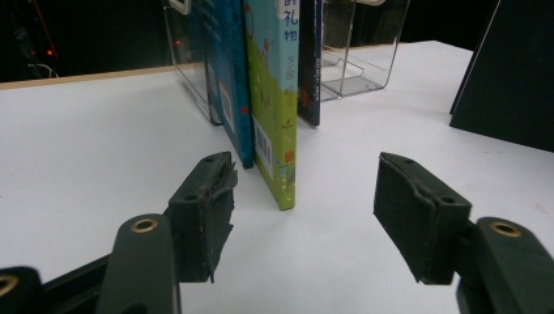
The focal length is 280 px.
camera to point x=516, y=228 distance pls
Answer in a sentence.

In this image, the depth of point x=516, y=228 is roughly 6.5 cm.

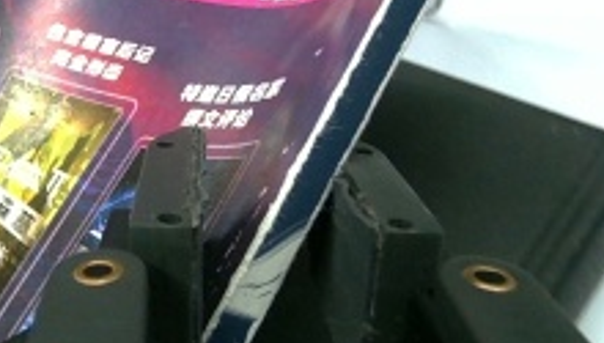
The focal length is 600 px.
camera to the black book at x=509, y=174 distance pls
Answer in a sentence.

In this image, the depth of the black book at x=509, y=174 is roughly 17.7 cm.

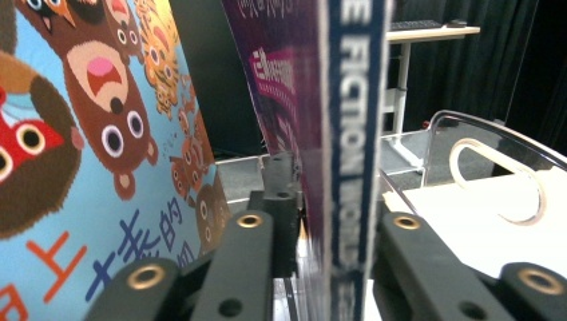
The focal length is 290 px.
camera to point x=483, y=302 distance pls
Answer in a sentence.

In this image, the depth of point x=483, y=302 is roughly 5.0 cm.

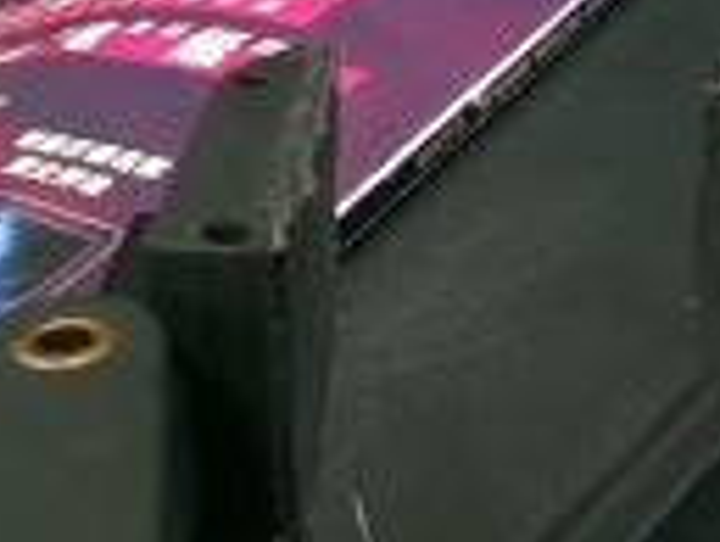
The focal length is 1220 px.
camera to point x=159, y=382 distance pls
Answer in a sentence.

In this image, the depth of point x=159, y=382 is roughly 7.1 cm.

